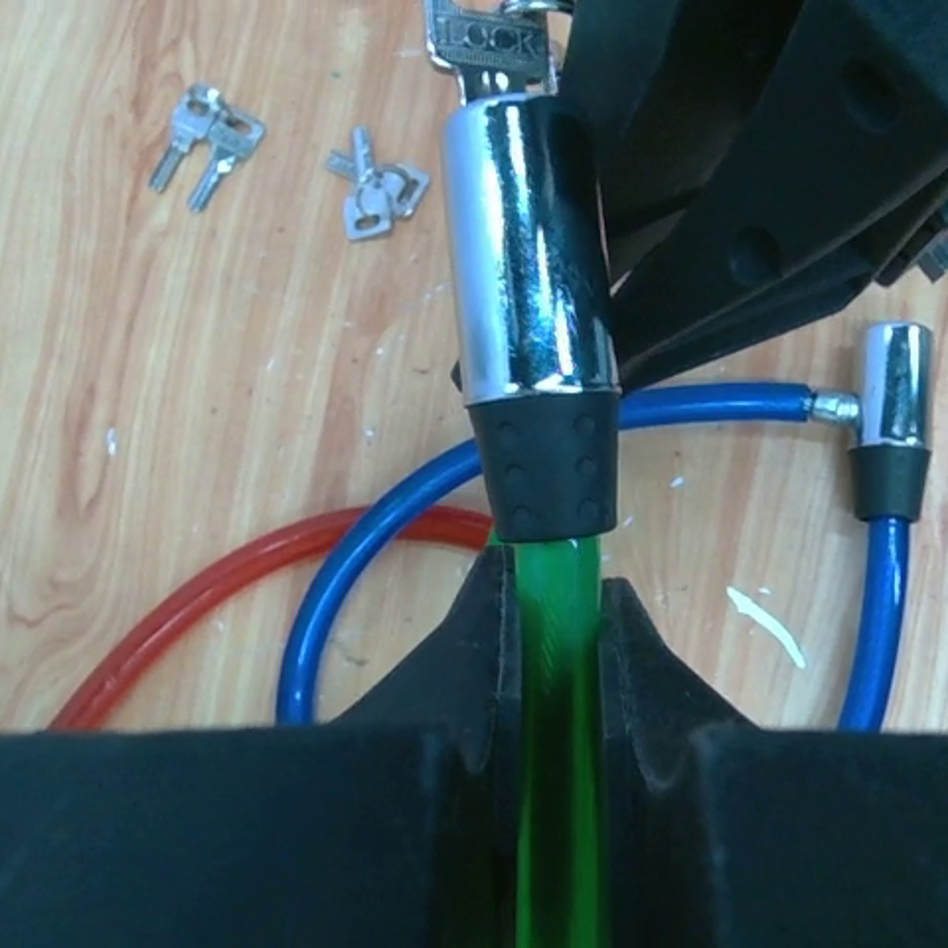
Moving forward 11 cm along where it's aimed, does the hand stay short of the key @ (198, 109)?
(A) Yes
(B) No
A
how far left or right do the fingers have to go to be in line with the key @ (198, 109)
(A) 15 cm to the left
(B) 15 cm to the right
A
